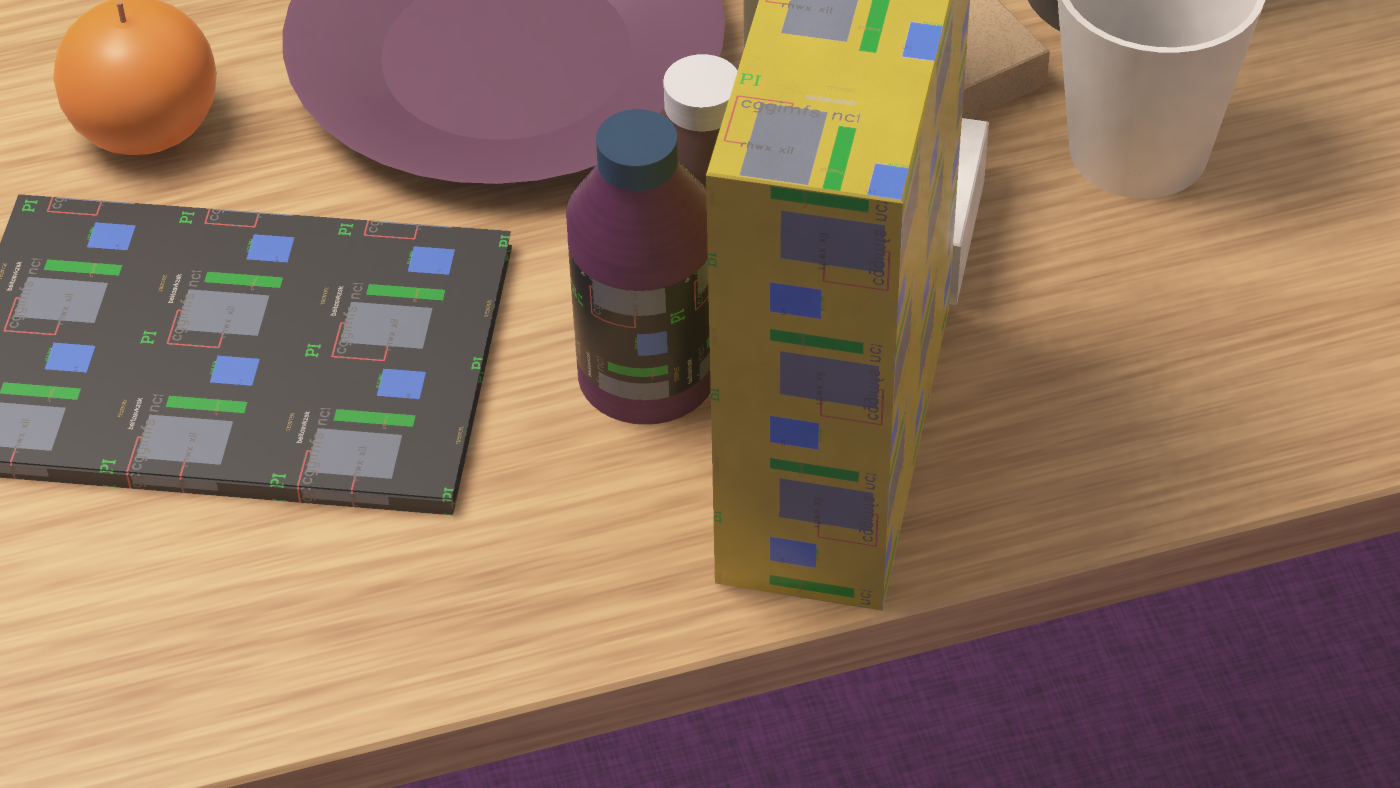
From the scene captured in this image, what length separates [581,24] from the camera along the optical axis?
52.30 inches

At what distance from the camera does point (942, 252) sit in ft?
3.74

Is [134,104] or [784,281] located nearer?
[784,281]

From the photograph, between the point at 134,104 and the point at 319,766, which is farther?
the point at 134,104

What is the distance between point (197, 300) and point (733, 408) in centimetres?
27.7

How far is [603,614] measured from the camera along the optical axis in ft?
3.68

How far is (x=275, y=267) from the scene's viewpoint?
48.32 inches

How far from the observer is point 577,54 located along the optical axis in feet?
4.32

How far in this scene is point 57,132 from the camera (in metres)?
1.29

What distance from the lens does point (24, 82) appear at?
1316 millimetres

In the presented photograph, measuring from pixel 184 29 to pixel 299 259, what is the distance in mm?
114

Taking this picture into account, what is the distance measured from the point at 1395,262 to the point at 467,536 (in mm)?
401

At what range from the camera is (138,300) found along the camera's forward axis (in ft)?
3.99

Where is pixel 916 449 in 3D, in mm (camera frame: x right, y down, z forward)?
(84, 22, 1161)

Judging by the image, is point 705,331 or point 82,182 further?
point 82,182

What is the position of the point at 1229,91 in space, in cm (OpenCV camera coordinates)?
(21.7, -12.4, 122.2)
